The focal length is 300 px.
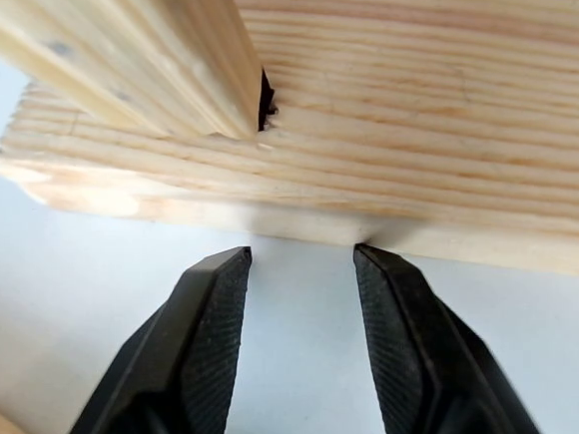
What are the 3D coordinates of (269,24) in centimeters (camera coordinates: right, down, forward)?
(-0.7, -6.6, 10.9)

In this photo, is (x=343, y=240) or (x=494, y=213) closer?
(x=494, y=213)

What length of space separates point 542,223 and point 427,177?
0.105 ft

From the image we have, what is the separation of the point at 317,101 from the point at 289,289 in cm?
6.2

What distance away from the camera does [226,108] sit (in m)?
0.078

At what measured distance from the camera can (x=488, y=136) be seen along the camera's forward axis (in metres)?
0.090

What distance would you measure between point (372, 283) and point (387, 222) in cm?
2.1

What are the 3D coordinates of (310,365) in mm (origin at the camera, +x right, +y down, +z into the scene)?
(7, 46, 90)

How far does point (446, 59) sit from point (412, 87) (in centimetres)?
1.6

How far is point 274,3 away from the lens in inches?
4.39

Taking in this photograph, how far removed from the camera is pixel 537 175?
85mm

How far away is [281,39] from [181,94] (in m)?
0.052

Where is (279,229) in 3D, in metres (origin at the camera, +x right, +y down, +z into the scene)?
(-0.004, 0.005, 0.106)

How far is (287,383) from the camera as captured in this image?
0.088 m

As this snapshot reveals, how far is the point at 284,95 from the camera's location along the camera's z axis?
0.324ft

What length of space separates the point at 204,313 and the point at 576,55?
13.6 cm

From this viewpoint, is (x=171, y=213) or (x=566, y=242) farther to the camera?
(x=171, y=213)

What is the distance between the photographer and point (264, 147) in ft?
0.306

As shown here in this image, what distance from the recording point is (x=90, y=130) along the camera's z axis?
0.100 metres

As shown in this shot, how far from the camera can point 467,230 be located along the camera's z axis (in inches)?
3.38

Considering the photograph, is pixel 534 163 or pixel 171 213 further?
pixel 171 213
